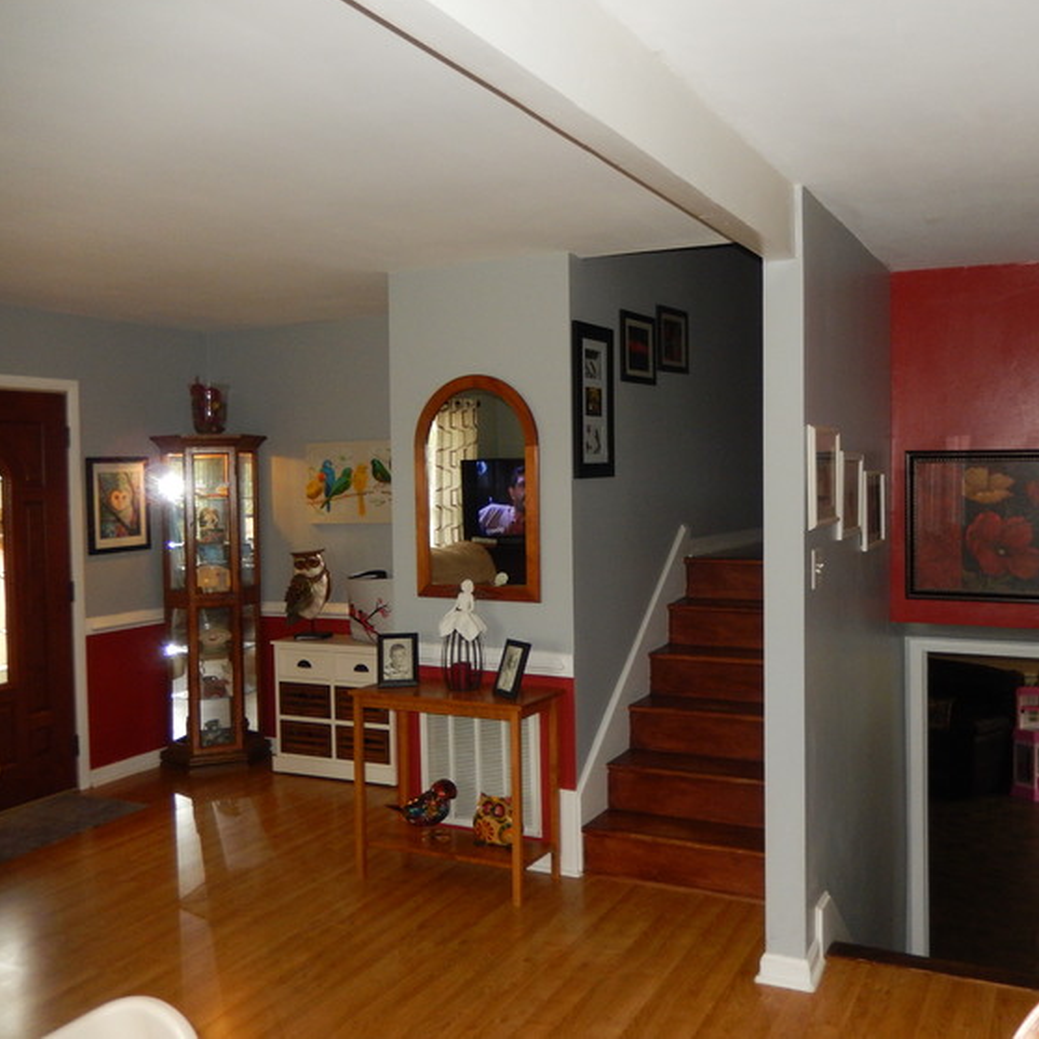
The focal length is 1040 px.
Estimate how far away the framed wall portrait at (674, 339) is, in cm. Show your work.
Endpoints: (672, 307), (672, 373)
True span ≈ 32.6 cm
Apparent span = 373 - 307 = 66 px
Depth = focal length * true span / apparent span = 1040 * 32.6 / 66 = 513.7 cm
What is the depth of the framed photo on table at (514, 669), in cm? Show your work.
Endpoints: (519, 640), (504, 698)
True span ≈ 23.2 cm
Apparent span = sqrt((519 - 504)^2 + (698 - 640)^2) = 60 px
Depth = focal length * true span / apparent span = 1040 * 23.2 / 60 = 402.1 cm
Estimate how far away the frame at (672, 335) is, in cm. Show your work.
Endpoints: (672, 307), (671, 373)
True span ≈ 32.6 cm
Apparent span = sqrt((672 - 671)^2 + (373 - 307)^2) = 66 px
Depth = focal length * true span / apparent span = 1040 * 32.6 / 66 = 513.7 cm
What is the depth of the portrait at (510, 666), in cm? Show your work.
Endpoints: (519, 640), (504, 698)
True span ≈ 23.2 cm
Apparent span = sqrt((519 - 504)^2 + (698 - 640)^2) = 60 px
Depth = focal length * true span / apparent span = 1040 * 23.2 / 60 = 402.1 cm
